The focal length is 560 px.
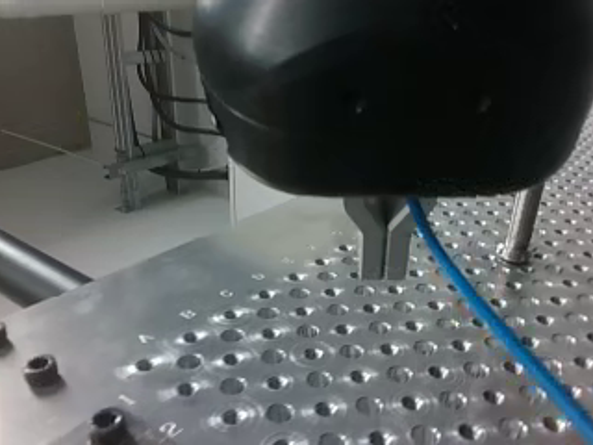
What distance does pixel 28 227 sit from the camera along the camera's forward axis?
6.199 feet

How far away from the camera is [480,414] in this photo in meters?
0.174

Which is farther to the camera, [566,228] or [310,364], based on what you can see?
[566,228]

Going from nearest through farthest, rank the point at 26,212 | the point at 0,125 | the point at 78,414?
the point at 78,414
the point at 26,212
the point at 0,125

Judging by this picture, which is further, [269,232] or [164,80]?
[164,80]

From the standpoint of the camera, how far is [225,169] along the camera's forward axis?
6.816ft

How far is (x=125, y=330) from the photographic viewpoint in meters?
0.212

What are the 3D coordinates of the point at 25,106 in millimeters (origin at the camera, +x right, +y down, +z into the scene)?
(-1103, -471, 2421)

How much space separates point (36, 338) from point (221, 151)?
1.905m

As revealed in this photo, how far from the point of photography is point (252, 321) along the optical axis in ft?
0.720

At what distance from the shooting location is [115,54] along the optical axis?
1.866m

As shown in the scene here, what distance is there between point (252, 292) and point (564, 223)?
196 millimetres

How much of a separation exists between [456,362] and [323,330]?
0.051 metres

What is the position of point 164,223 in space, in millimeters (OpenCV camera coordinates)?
(-440, 4, 1925)

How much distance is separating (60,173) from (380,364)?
2369 millimetres

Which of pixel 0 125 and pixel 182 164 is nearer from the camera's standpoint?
pixel 182 164

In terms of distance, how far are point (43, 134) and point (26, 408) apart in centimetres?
257.2

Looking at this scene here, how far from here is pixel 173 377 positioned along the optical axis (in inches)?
7.41

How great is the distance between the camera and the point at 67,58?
98.52 inches

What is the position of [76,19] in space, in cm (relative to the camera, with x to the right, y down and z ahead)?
(-90.7, -84.1, 245.7)

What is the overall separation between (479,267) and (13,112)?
2.501 meters

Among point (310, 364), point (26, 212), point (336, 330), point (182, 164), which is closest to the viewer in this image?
point (310, 364)

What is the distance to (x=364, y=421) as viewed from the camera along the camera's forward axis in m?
0.171
